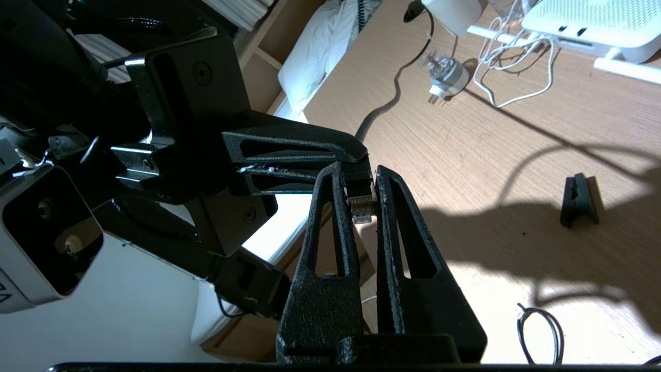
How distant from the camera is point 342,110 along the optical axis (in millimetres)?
915

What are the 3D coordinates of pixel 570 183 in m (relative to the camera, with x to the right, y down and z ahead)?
(0.275, -0.005, 0.376)

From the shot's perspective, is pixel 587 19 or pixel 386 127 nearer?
pixel 587 19

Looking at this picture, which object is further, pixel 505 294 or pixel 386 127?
pixel 386 127

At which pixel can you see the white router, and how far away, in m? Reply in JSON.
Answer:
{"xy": [594, 23], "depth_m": 0.416}

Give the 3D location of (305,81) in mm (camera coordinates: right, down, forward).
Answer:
(-126, -554, 1744)

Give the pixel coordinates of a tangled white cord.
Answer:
[509, 57]

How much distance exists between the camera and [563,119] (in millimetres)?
425

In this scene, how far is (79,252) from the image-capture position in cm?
14.4

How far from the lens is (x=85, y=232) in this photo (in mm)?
150

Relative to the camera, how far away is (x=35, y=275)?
122 mm

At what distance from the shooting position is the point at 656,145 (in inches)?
13.35

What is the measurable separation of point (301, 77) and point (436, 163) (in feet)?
4.588

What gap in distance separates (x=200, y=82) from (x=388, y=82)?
69.4 cm

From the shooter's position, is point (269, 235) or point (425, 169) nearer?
point (425, 169)

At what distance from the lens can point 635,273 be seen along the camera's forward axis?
308 millimetres

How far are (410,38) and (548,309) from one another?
66.6 centimetres

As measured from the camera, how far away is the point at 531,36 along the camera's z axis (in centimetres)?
49.4

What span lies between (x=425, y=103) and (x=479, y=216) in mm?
284
